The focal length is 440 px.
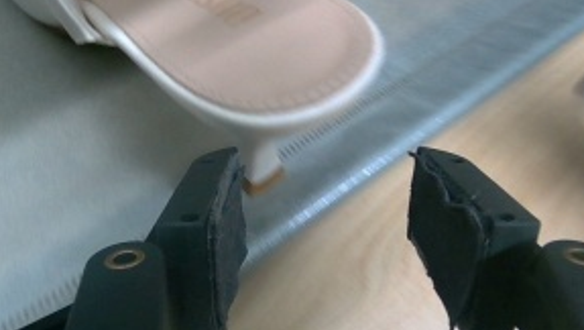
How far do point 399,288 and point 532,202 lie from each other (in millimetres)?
70

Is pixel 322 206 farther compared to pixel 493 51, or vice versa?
pixel 493 51

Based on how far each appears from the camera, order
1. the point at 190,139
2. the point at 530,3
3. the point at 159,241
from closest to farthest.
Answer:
the point at 159,241 < the point at 190,139 < the point at 530,3

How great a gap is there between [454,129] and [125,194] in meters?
0.134

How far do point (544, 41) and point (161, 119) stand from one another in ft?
0.598

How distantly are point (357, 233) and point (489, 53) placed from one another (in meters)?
0.112

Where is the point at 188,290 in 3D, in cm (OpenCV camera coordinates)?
(-1.9, 2.3, 8.0)

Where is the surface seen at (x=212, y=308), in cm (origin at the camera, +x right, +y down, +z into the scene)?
(-1.5, 2.7, 8.1)

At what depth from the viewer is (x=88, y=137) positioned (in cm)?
16.0

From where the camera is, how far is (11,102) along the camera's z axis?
162 mm

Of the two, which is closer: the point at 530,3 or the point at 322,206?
the point at 322,206

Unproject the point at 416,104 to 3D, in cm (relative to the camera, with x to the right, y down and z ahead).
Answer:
(5.2, -2.5, 18.7)

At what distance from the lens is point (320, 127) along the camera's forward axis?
0.576 feet

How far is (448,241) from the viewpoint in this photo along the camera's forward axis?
9.0 cm

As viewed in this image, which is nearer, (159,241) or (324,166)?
(159,241)

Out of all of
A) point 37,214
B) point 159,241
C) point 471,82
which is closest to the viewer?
point 159,241

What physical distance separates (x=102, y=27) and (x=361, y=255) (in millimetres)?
120

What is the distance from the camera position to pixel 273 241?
0.150 meters

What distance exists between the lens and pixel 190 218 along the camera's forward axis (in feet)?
0.266

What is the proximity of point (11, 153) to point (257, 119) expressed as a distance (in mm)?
91

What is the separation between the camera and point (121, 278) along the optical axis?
0.225 feet

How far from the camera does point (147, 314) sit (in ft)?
0.199

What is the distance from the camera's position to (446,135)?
0.609 ft
